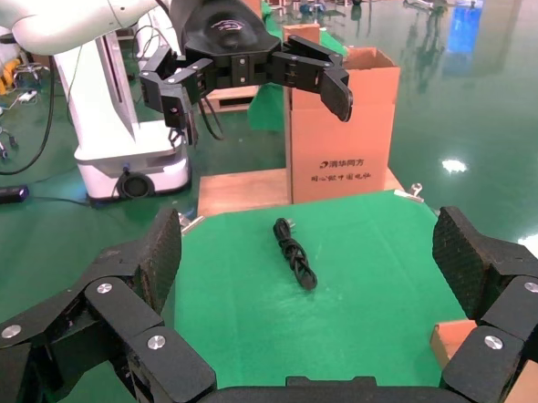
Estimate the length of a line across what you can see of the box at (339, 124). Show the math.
True span ≈ 35.4 cm
Edges: (289, 127), (392, 122)
Span in pixels = √((392 − 289)² + (127 − 122)²) = 103 px
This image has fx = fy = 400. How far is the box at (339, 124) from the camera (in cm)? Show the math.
Depth = focal length × true span / span in pixels = 400 × 35.4 / 103 = 137.5 cm
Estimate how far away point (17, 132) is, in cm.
266.3
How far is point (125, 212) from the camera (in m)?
1.93
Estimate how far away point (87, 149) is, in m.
1.91
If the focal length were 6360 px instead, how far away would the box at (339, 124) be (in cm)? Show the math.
Depth = focal length × true span / span in pixels = 6360 × 35.4 / 103 = 2185.9 cm
